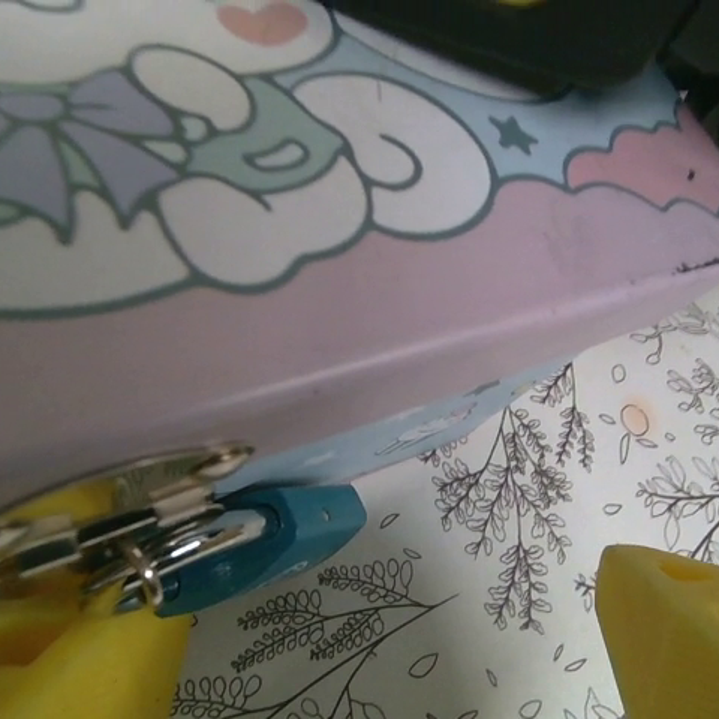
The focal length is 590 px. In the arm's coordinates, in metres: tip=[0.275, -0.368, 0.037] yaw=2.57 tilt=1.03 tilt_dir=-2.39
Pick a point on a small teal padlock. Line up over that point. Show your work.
Small teal padlock: pixel (274, 539)
Spot straight below the gripper: (355, 593)
Error right in the image ~ -0.022 m
Error up in the image ~ 0.001 m
Image right, in the arm's axes = (cos(yaw), sin(yaw)) = (cos(2.57), sin(2.57)) = (-0.841, 0.541)
Image up, in the arm's axes = (-sin(yaw), cos(yaw)) = (-0.541, -0.841)
Move = error right * image right + error up * image up = -0.022 * (-0.841, 0.541) + 0.001 * (-0.541, -0.841) = (0.018, -0.013) m
Goal = tip + move = (0.275, -0.368) + (0.018, -0.013) = (0.293, -0.381) m
Distance to move = sqrt(0.018**2 + (-0.013)**2) = 0.022 m
Lined up to begin with (within 0.02 m)? 0.022 >= 0.02, so no
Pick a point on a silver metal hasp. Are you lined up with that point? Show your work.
Silver metal hasp: pixel (126, 517)
Spot straight below the gripper: (355, 593)
Error right in the image ~ -0.040 m
Error up in the image ~ -0.001 m
Image right, in the arm's axes = (cos(yaw), sin(yaw)) = (cos(2.57), sin(2.57)) = (-0.841, 0.541)
Image up, in the arm's axes = (-sin(yaw), cos(yaw)) = (-0.541, -0.841)
Move = error right * image right + error up * image up = -0.040 * (-0.841, 0.541) + (-0.001) * (-0.541, -0.841) = (0.034, -0.021) m
Goal = tip + move = (0.275, -0.368) + (0.034, -0.021) = (0.309, -0.389) m
Distance to move = sqrt(0.034**2 + (-0.021)**2) = 0.040 m
Lined up (within 0.02 m)? 0.040 >= 0.02, so no
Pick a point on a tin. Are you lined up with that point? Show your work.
Tin: pixel (349, 300)
Spot straight below the gripper: (355, 593)
Error right in the image ~ -0.026 m
Error up in the image ~ 0.011 m
Image right, in the arm's axes = (cos(yaw), sin(yaw)) = (cos(2.57), sin(2.57)) = (-0.841, 0.541)
Image up, in the arm's axes = (-sin(yaw), cos(yaw)) = (-0.541, -0.841)
Move = error right * image right + error up * image up = -0.026 * (-0.841, 0.541) + 0.011 * (-0.541, -0.841) = (0.016, -0.023) m
Goal = tip + move = (0.275, -0.368) + (0.016, -0.023) = (0.291, -0.391) m
Distance to move = sqrt(0.016**2 + (-0.023)**2) = 0.028 m
Lined up (within 0.02 m)? 0.028 >= 0.02, so no
